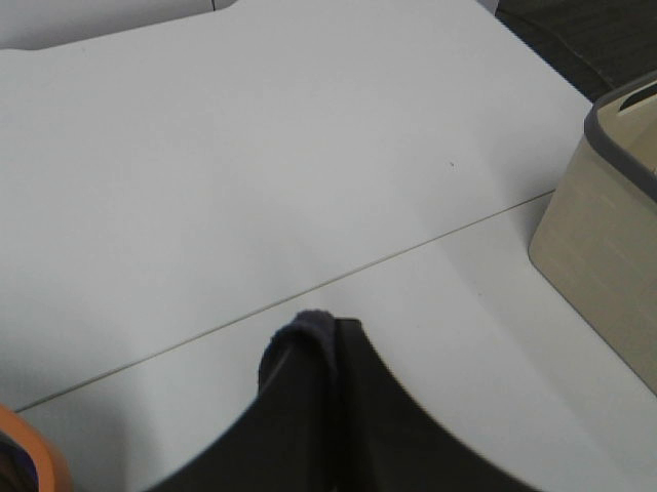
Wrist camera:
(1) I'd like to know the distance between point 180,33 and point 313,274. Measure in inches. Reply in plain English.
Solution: Estimated: 21.0 inches.
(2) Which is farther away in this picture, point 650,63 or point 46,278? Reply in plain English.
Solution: Point 650,63 is further.
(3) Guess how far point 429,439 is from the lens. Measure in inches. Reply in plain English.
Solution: That's 2.8 inches.
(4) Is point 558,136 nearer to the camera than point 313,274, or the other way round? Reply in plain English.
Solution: Point 313,274 is closest.
